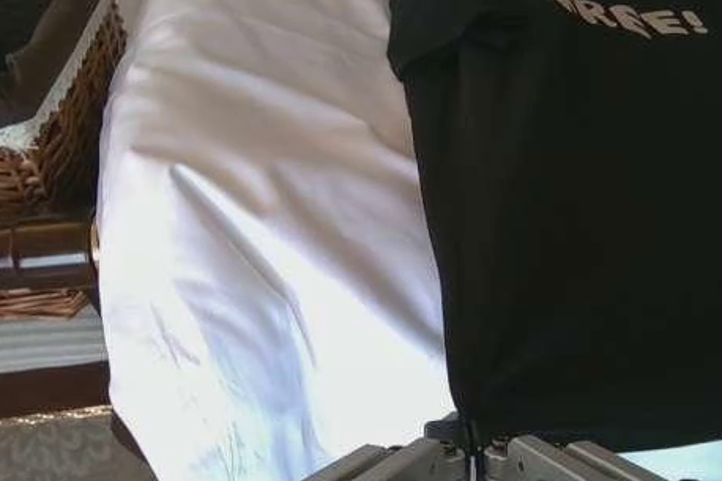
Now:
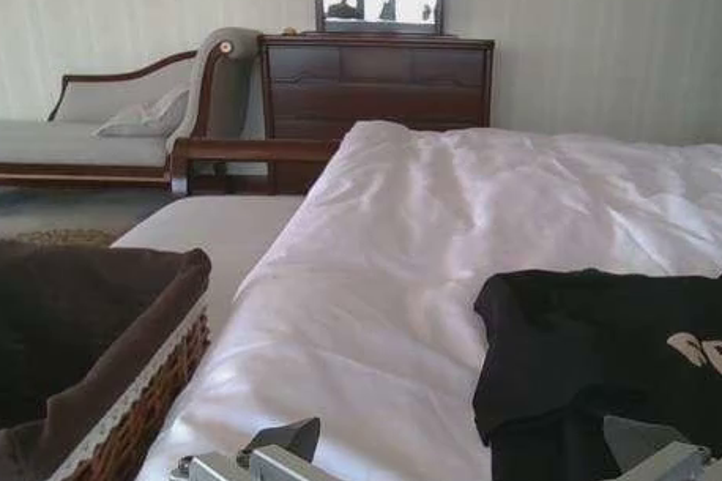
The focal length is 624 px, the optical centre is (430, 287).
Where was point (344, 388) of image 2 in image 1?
[269, 45]
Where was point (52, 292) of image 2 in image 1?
out of view
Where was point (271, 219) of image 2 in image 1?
out of view
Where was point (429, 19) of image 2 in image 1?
out of view
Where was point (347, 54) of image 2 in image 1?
out of view
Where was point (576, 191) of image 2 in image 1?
out of view
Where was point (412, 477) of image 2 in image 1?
[335, 105]
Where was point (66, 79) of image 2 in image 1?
out of view
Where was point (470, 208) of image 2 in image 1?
out of view
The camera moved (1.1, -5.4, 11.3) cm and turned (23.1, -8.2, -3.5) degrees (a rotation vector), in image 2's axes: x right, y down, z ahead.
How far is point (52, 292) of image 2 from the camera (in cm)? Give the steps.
In image 1: out of view, so can't triangulate
Depth ≈ 58.8 cm
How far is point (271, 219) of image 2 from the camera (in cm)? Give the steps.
In image 1: out of view, so can't triangulate
Depth ≈ 144.7 cm
